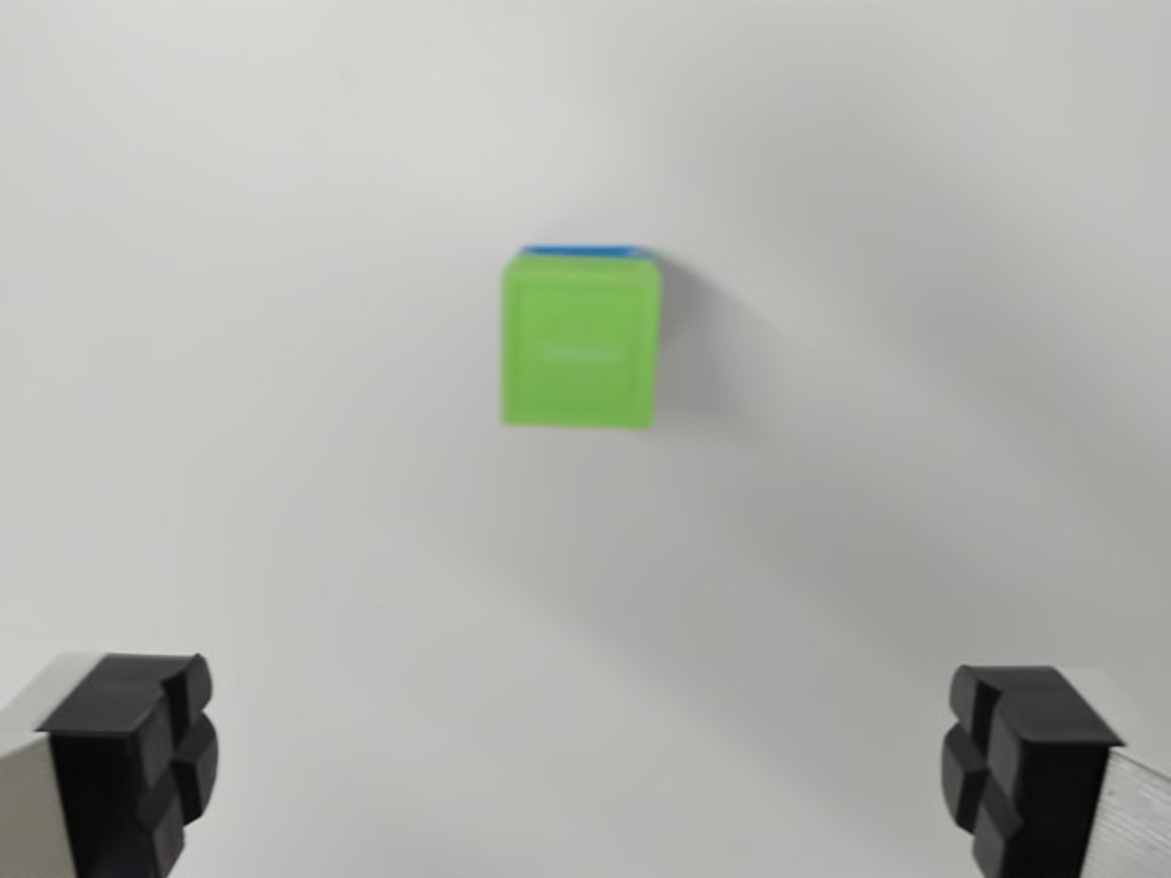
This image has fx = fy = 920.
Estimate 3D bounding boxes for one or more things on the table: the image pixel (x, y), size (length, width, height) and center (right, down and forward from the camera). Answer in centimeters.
green box: [580, 324], [5.8, 5.3, 11.0], [-0.1, -4.7, 37.2] cm

